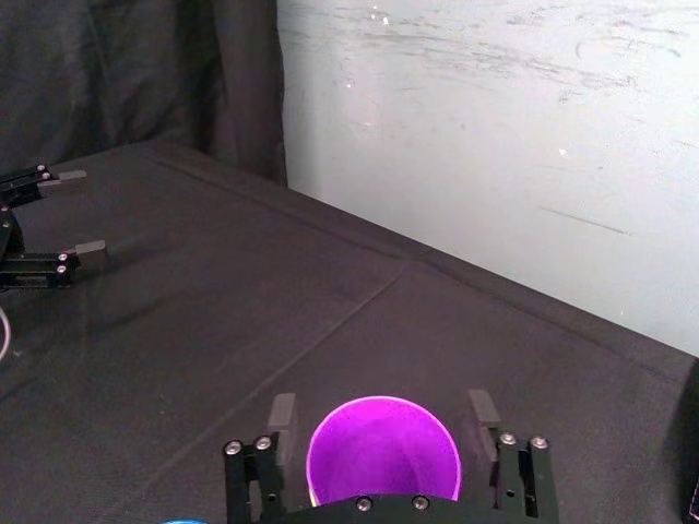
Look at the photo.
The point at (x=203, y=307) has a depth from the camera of 40.1 centimeters.
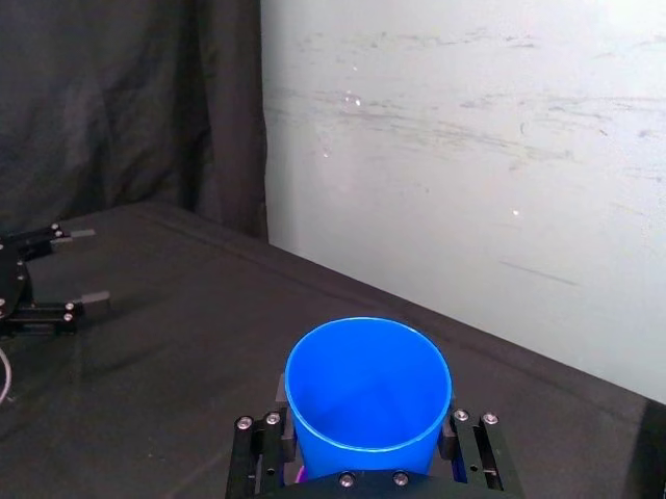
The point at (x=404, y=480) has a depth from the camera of 11.9 centimeters.
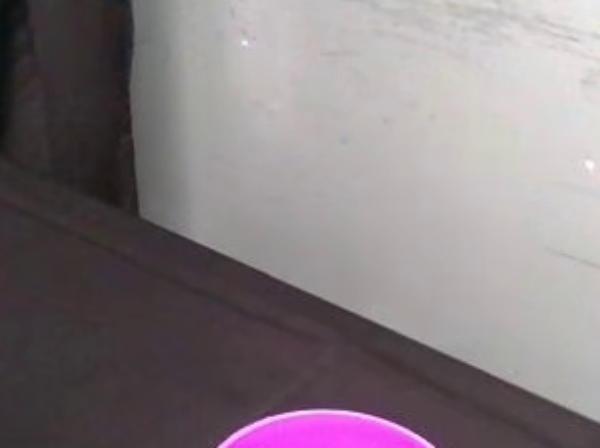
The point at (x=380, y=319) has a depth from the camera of 89.5 centimeters.
